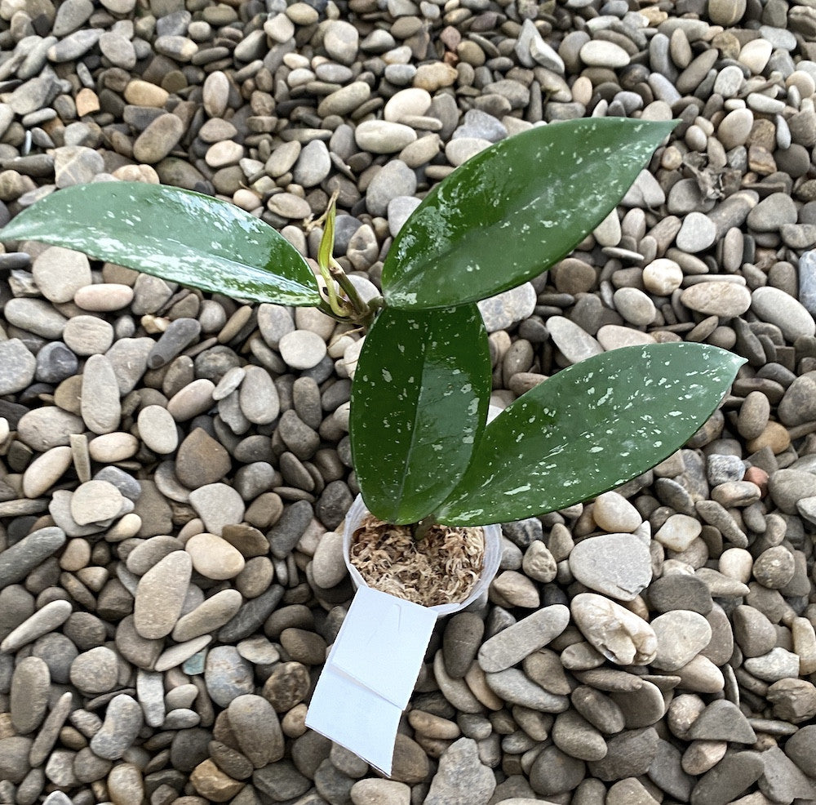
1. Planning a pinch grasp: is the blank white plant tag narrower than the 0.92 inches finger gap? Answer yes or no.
No
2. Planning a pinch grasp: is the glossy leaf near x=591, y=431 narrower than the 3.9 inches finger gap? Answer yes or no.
Yes
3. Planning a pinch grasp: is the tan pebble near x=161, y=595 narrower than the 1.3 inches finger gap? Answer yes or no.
Yes
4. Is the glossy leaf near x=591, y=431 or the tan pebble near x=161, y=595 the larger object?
The glossy leaf
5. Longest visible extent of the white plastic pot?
2.6 inches
